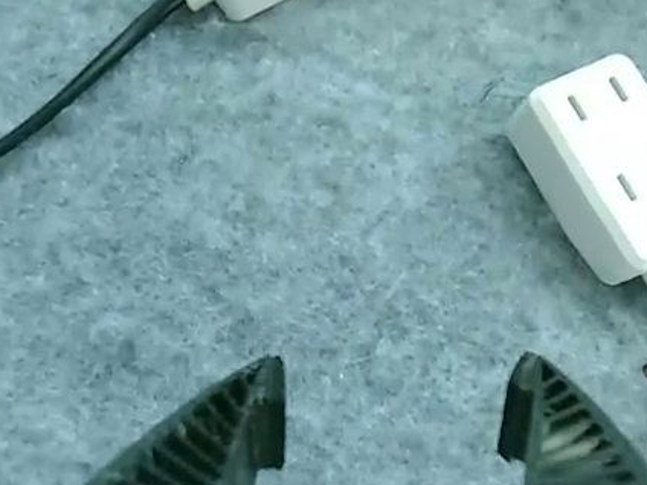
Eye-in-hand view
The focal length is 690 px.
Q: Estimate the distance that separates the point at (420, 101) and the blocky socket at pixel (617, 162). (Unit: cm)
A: It's about 5.3 centimetres.
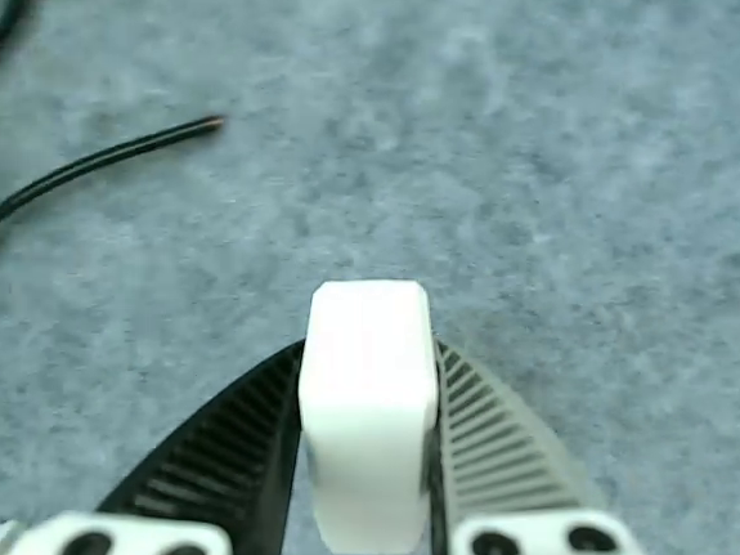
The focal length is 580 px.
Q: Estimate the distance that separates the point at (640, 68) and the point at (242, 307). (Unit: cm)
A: It's about 11.1 centimetres.
